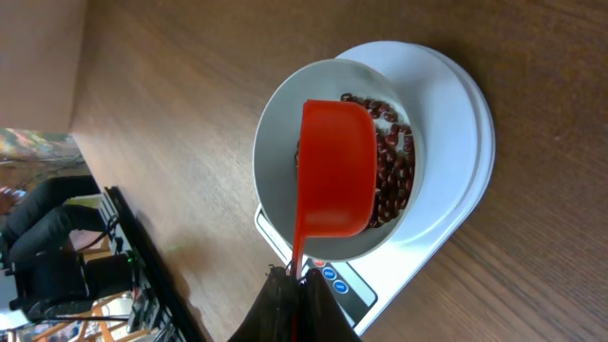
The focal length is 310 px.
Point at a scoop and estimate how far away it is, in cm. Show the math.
Location: (336, 164)
Endpoints: (297, 187), (375, 192)
Apparent size = √((375 - 297)² + (192 - 187)²) = 78 px
Physical size ≈ 2.6 cm
Distance = focal length × physical size / apparent size = 310 × 2.6 / 78 = 10.3 cm
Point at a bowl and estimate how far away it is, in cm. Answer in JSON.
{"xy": [330, 77], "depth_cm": 19.9}
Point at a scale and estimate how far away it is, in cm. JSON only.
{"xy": [438, 89], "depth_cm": 18.5}
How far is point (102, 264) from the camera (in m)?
0.470
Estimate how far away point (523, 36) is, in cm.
19.0
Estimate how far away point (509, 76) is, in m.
0.195
